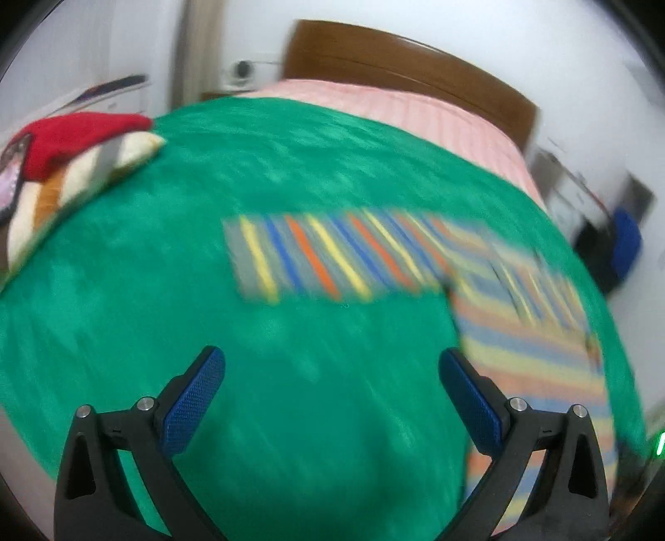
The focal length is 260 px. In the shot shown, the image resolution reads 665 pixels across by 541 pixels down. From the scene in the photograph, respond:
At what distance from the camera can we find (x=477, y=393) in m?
0.068

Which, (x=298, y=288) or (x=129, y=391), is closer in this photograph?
(x=129, y=391)

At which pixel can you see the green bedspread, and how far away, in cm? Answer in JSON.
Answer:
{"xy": [291, 167], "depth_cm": 40.5}

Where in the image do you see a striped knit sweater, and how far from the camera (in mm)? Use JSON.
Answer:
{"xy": [524, 333], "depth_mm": 259}

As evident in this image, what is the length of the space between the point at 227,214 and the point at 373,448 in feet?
0.914

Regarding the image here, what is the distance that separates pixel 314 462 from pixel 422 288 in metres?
0.207

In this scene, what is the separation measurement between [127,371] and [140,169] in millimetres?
353

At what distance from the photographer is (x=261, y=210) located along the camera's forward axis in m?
0.300

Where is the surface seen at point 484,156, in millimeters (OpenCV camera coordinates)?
(835, -642, 1110)

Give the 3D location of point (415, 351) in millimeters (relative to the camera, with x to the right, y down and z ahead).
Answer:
(74, 68, 211)

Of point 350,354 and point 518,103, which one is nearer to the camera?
point 350,354

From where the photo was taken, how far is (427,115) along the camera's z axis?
3.806 ft

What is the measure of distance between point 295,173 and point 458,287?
298mm

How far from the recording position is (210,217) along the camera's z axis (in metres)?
0.271

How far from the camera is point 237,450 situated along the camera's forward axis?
124 mm

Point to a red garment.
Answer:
[75,137]

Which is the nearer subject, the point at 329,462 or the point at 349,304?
the point at 329,462

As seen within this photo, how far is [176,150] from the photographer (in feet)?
1.255

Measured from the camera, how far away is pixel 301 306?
0.712 feet

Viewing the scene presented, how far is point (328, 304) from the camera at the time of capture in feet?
0.741
